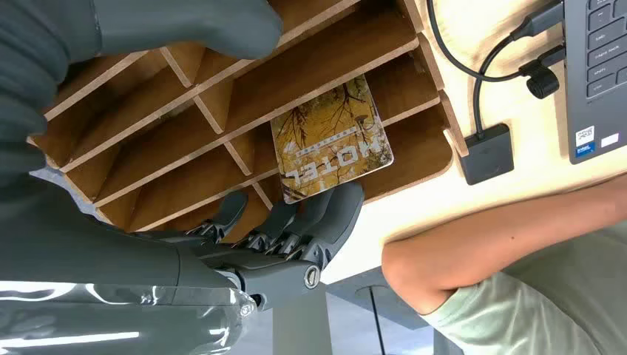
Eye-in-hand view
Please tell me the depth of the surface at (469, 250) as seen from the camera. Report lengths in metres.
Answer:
0.320 m.
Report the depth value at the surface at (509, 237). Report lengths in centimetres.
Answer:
31.5 cm.
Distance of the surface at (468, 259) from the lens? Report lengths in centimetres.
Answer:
32.0 cm.
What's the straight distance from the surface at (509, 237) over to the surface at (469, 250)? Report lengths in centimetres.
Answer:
4.0 cm.
